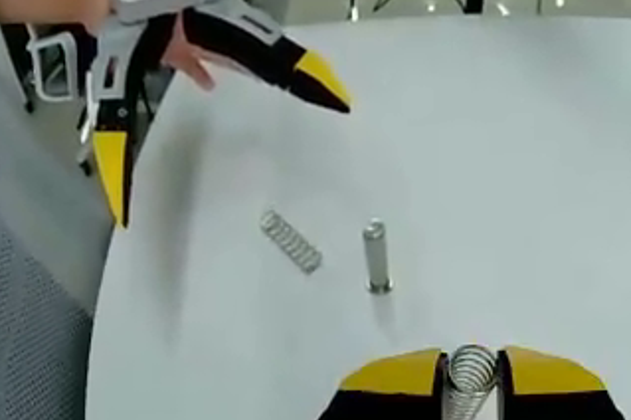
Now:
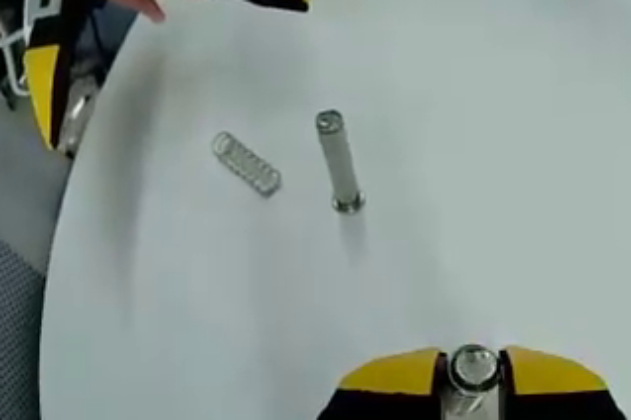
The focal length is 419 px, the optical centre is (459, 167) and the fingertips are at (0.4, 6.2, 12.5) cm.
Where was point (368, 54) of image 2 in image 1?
[400, 147]
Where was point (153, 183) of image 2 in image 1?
[198, 241]
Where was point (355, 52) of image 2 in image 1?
[388, 143]
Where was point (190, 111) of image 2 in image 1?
[235, 178]
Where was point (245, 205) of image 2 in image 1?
[288, 277]
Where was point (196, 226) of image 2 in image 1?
[244, 291]
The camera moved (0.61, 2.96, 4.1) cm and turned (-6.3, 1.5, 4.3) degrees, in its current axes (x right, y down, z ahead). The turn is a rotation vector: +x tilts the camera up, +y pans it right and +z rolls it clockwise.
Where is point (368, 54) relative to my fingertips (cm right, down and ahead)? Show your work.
Match in image 1: (400, 147)
Lens distortion: too large to triangulate
Estimated depth ≈ 29.0 cm
Right of the camera ≈ -6.5 cm
Down from the camera ≈ -8.2 cm
Offset = (right, down, depth) - fingertips = (-6.5, -8.2, 29.0) - (0.4, 6.2, 12.5) = (-6.9, -14.4, 16.5) cm
Between the fingers? no
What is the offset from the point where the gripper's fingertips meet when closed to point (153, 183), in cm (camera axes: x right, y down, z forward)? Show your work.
Match in image 1: (198, 241)
Lens distortion: too large to triangulate
Estimated depth ≈ 20.3 cm
Right of the camera ≈ -18.4 cm
Down from the camera ≈ 0.9 cm
Offset = (right, down, depth) - fingertips = (-18.4, 0.9, 20.3) - (0.4, 6.2, 12.5) = (-18.8, -5.3, 7.8) cm
Between the fingers? no
